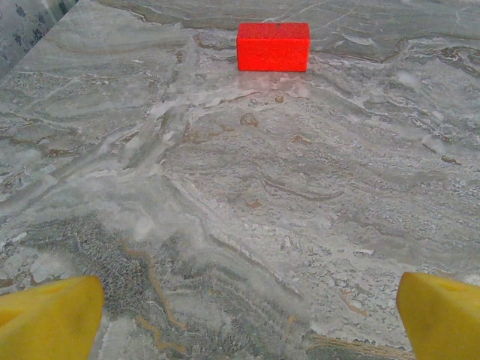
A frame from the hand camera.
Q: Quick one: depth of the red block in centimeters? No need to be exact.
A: 24 cm
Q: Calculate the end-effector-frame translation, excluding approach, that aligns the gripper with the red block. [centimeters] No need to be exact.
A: 2 cm right, 7 cm up
